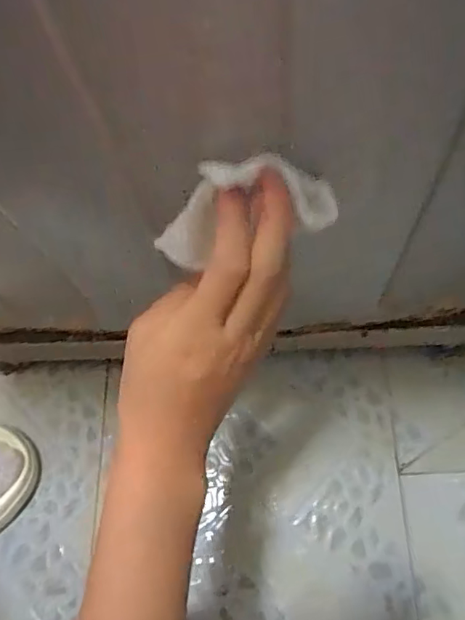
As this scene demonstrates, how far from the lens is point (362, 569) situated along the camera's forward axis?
0.492 metres

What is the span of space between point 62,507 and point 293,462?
0.235 metres

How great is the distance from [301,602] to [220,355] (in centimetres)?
34.6

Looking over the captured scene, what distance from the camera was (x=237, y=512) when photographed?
52.8cm

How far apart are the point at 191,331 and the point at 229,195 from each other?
2.67 inches

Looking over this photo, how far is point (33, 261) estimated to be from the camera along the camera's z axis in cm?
35.7

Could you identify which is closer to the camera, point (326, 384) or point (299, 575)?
point (299, 575)

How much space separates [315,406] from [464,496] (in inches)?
6.70

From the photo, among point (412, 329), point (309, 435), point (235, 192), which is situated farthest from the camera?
point (309, 435)

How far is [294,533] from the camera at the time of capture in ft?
1.687

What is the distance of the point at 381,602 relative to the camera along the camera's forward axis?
18.88 inches

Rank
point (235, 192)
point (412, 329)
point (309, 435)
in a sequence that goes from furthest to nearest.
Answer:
1. point (309, 435)
2. point (412, 329)
3. point (235, 192)

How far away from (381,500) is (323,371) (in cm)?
13.9

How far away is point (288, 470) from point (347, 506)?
0.067 metres

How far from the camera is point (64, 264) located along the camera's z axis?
357 mm

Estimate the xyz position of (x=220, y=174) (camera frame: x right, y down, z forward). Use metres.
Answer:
(-0.005, -0.063, 0.240)

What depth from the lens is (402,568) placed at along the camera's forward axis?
0.487 meters

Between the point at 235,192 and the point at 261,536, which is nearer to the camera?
the point at 235,192

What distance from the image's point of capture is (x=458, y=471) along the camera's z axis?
0.516m

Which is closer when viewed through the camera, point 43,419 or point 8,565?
point 8,565

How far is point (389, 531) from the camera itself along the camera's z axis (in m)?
0.500

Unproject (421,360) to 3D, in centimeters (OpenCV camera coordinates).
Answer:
(20.9, 5.5, 56.1)

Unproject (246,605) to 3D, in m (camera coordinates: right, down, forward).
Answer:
(0.015, 0.274, 0.492)
